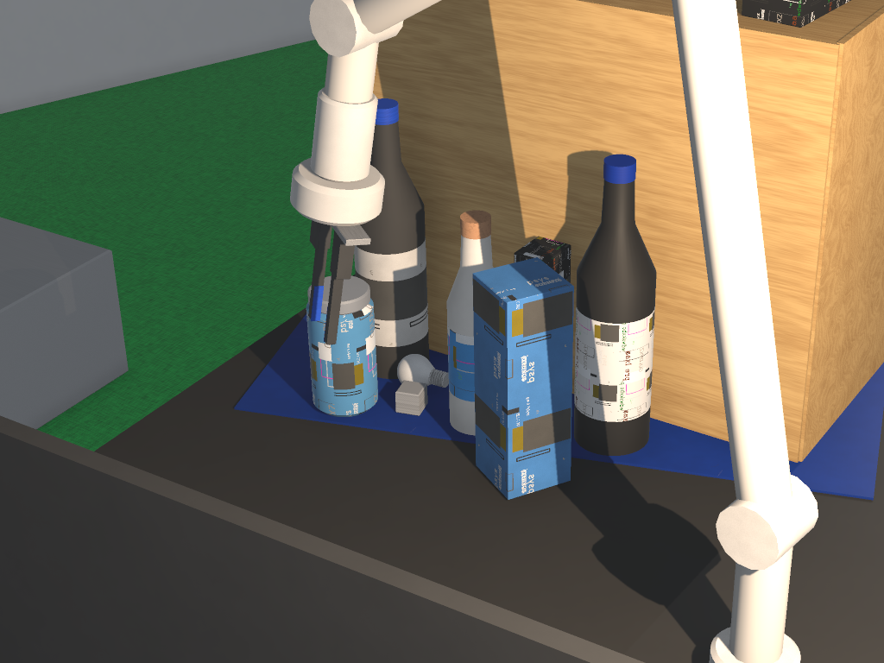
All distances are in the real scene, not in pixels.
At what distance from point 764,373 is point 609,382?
39.9 cm

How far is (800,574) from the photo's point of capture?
1.433 metres

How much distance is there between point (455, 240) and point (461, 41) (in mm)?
222

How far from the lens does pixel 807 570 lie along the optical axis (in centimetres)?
143.8

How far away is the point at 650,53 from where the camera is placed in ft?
4.858

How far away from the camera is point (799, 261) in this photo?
148.5 centimetres

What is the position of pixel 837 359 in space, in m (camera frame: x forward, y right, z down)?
(1.598, 0.392, 0.028)

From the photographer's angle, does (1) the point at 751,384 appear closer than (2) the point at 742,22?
Yes

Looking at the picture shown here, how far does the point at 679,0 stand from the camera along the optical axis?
3.538 feet

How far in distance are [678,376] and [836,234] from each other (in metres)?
0.226

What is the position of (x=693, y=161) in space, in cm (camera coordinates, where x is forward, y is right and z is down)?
(113.0, 17.6, -11.9)

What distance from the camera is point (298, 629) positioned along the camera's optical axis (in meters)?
1.315

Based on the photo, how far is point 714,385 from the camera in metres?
1.599

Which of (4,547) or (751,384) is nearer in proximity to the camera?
(751,384)

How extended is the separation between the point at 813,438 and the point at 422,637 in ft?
1.785

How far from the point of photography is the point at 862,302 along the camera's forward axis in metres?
1.622

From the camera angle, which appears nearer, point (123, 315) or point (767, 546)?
point (767, 546)
